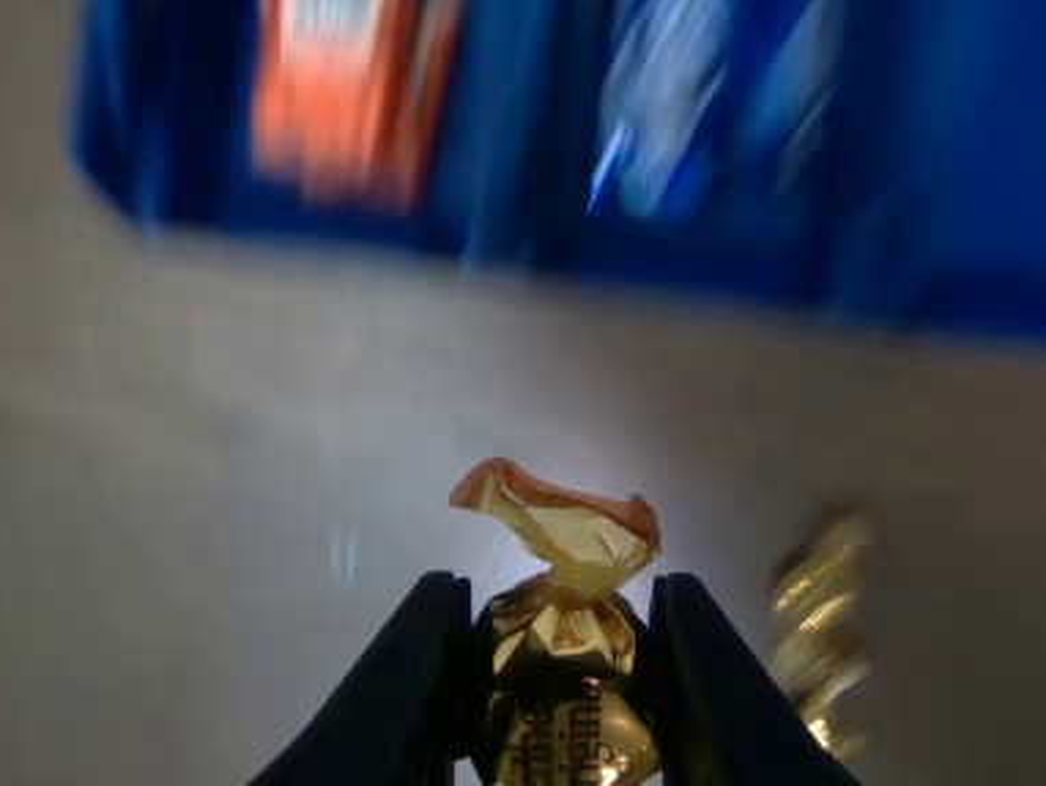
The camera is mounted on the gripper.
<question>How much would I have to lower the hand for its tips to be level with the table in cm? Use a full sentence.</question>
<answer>To bring its tips level with the table, the hand must descend 19.5 cm.</answer>
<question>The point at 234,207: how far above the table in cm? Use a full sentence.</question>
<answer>Relative to the table, the height of the point at 234,207 is 3.1 cm.</answer>
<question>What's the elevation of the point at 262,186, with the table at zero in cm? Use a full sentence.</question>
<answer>Relative to the table, the height of the point at 262,186 is 3.1 cm.</answer>
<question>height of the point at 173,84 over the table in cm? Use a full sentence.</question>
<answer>Relative to the table, the height of the point at 173,84 is 6.1 cm.</answer>
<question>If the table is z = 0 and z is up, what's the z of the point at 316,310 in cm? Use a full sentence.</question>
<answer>Measured up from the table, the point at 316,310 is at 0.0 cm.</answer>
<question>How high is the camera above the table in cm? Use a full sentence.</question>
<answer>The camera is 29.5 cm above the table.</answer>
